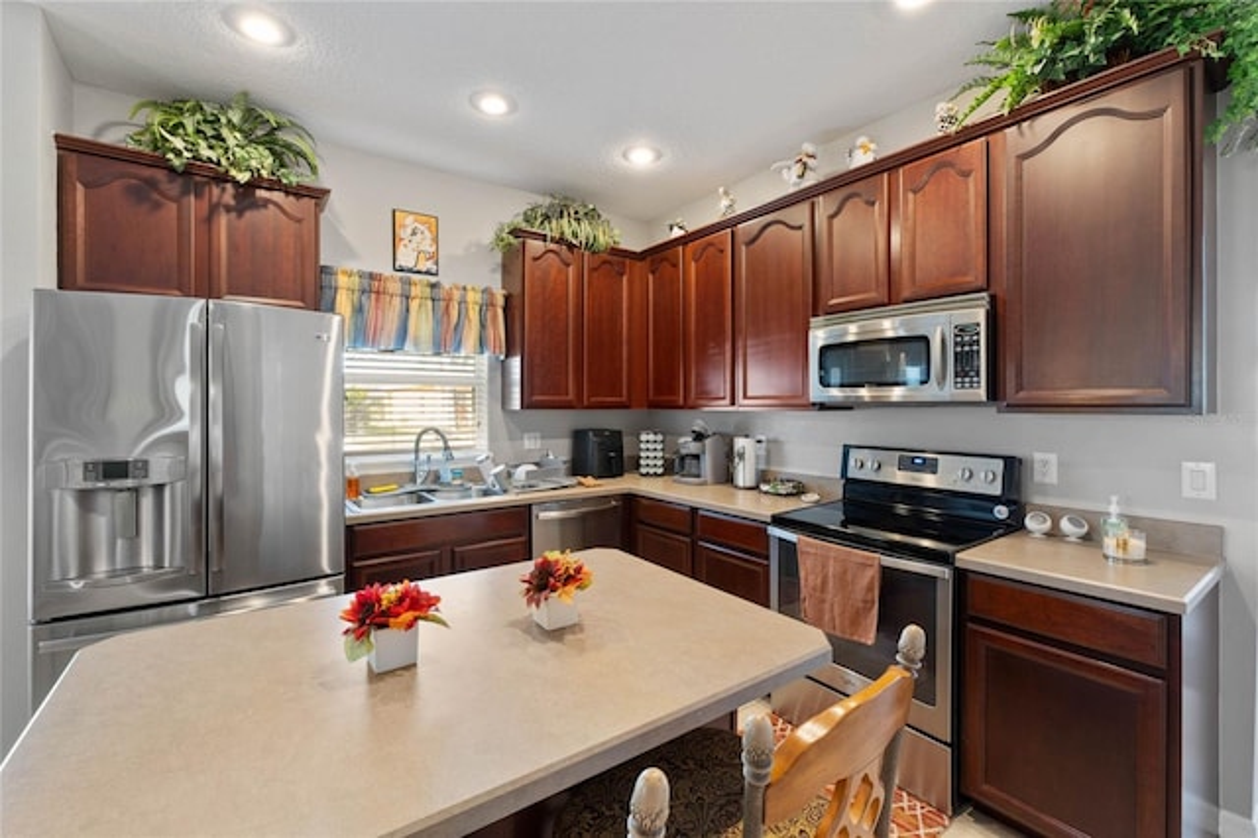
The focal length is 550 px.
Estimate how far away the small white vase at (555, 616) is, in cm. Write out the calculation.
Endpoints: (531, 614), (579, 614)
Physical size ≈ 10.9 cm
Apparent size = 579 - 531 = 48 px
Depth = focal length · physical size / apparent size = 550 · 10.9 / 48 = 124.9 cm
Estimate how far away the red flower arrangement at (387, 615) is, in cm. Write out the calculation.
Endpoints: (342, 633), (440, 596)
Physical size ≈ 19.9 cm
Apparent size = √((440 - 342)² + (633 - 596)²) = 105 px
Depth = focal length · physical size / apparent size = 550 · 19.9 / 105 = 104.2 cm
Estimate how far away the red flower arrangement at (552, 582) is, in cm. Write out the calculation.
Endpoints: (520, 579), (592, 579)
Physical size ≈ 16.3 cm
Apparent size = 592 - 520 = 72 px
Depth = focal length · physical size / apparent size = 550 · 16.3 / 72 = 124.5 cm
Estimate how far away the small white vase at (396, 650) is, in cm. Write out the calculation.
Endpoints: (367, 656), (418, 656)
Physical size ≈ 9.8 cm
Apparent size = 418 - 367 = 51 px
Depth = focal length · physical size / apparent size = 550 · 9.8 / 51 = 105.7 cm
